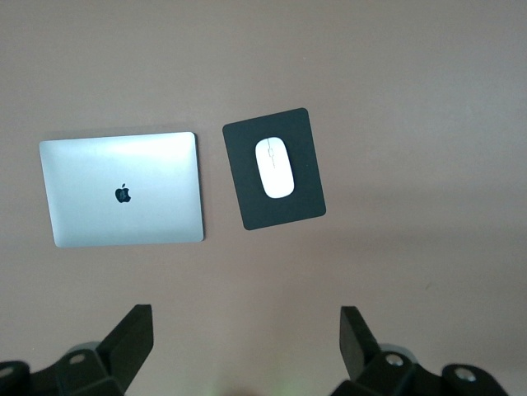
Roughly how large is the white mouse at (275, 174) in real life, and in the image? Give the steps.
Physical size ~ 11.1 cm
Opposite edges: (267, 139), (281, 196)
Size in the image = sqrt((281 - 267)**2 + (196 - 139)**2) = 59 px
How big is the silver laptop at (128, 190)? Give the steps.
Physical size ~ 30.4 cm
Opposite edges: (47, 195), (198, 186)
Size in the image = sqrt((198 - 47)**2 + (195 - 186)**2) = 151 px
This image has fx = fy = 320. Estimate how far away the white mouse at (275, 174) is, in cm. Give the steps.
Depth = focal length * physical size / size in the image = 320 * 11.1 / 59 = 60.2 cm
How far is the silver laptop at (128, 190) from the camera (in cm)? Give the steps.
Depth = focal length * physical size / size in the image = 320 * 30.4 / 151 = 64.4 cm
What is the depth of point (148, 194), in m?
0.618
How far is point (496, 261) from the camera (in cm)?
63.2
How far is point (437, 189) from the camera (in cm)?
61.3
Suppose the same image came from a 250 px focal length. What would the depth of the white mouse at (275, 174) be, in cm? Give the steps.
Depth = focal length * physical size / size in the image = 250 * 11.1 / 59 = 47.0 cm
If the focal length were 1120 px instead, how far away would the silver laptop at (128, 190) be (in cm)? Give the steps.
Depth = focal length * physical size / size in the image = 1120 * 30.4 / 151 = 225.5 cm
